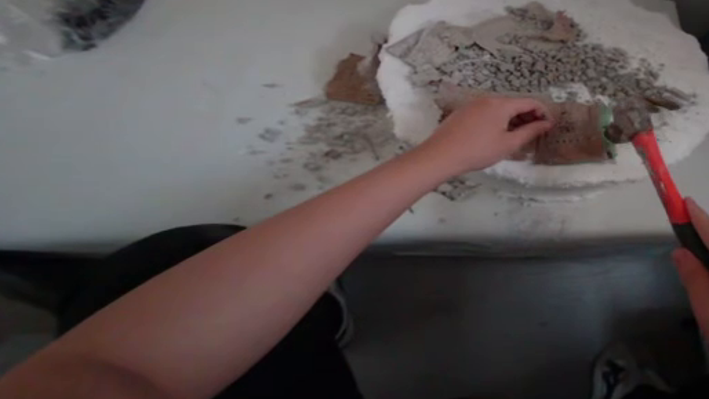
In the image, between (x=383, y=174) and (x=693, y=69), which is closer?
(x=383, y=174)

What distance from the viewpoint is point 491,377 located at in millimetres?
822

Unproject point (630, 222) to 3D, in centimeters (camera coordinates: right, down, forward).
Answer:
(31.8, 5.4, 48.8)

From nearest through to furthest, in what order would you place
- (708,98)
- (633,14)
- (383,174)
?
(383,174) < (708,98) < (633,14)

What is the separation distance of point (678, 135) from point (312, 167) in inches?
17.23

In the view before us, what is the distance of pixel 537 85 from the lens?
45.8 centimetres

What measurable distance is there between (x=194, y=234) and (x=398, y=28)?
34.5cm

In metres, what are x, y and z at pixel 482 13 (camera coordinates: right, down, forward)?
(0.138, -0.312, 0.514)

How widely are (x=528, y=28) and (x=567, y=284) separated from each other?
63.5cm

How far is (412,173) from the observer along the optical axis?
36.0cm

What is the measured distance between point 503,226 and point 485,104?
236mm

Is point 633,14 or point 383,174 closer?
point 383,174

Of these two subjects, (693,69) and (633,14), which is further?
(633,14)

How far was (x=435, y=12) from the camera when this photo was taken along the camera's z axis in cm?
52.8

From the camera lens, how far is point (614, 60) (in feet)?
1.490

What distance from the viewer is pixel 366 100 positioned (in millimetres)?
608

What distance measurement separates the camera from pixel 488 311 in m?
0.849

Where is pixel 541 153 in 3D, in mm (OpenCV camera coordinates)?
(176, -52, 427)

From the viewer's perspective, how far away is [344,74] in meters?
0.619

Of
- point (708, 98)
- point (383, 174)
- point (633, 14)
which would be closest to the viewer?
point (383, 174)

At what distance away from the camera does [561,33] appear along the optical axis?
47.0 cm

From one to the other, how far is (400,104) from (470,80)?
0.283 ft

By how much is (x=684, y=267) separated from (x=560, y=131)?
0.722ft
